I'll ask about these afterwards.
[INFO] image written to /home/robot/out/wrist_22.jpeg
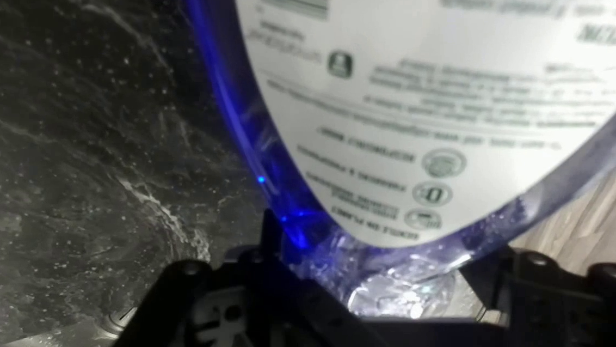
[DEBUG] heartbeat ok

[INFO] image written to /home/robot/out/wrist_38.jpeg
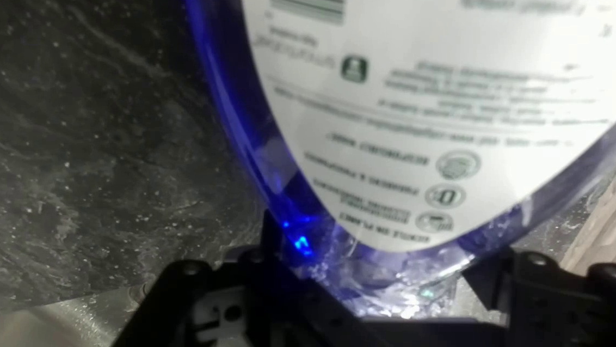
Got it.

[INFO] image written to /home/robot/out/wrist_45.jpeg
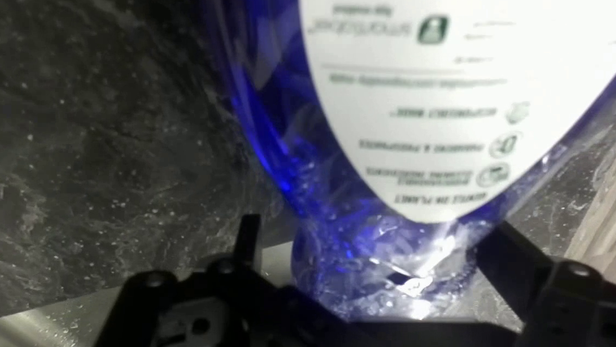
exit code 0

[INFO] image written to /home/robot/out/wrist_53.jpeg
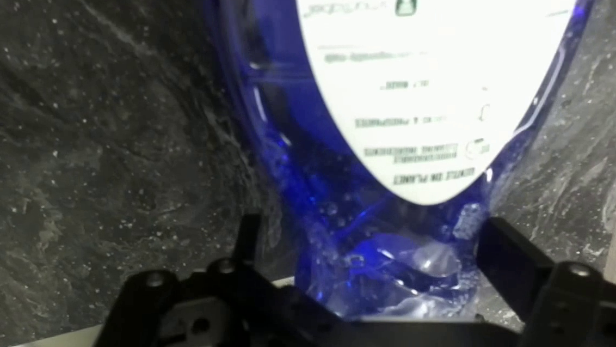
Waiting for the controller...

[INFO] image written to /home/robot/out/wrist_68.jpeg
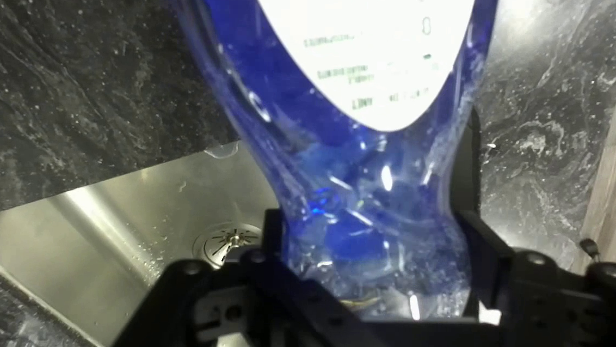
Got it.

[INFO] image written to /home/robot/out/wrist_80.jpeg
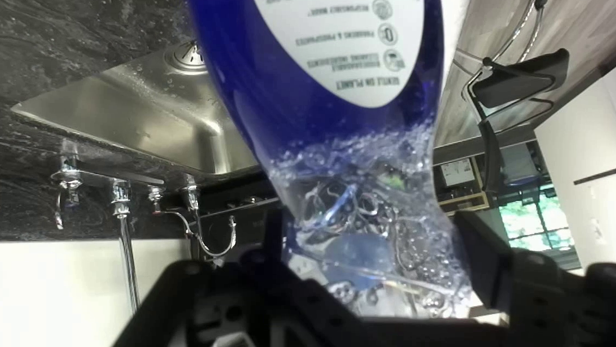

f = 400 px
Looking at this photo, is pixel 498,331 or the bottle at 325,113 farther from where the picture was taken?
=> The bottle at 325,113.
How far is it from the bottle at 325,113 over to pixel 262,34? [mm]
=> 37 millimeters.
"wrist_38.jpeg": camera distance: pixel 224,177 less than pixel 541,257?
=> No.
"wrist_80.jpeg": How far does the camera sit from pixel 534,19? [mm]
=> 2389 millimeters.
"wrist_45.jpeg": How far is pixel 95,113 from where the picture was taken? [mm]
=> 140 millimeters.
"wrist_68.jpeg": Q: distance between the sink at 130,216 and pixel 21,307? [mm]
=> 146 millimeters.
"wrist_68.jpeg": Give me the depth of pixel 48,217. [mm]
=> 376 millimeters.
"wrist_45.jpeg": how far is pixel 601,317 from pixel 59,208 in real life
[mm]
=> 195 millimeters.
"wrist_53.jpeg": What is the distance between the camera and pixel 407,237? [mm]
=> 133 millimeters.
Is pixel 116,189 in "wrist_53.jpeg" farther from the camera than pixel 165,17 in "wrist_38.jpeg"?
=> Yes.
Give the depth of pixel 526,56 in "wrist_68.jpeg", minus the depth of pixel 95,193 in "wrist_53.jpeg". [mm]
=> 66 millimeters.
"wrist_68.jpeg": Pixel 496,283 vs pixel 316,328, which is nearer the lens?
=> Pixel 316,328.
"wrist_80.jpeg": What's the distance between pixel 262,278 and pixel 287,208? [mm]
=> 50 millimeters.
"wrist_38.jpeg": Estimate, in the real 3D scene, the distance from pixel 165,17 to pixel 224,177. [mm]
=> 73 millimeters.
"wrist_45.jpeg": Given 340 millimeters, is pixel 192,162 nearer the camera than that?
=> Yes.
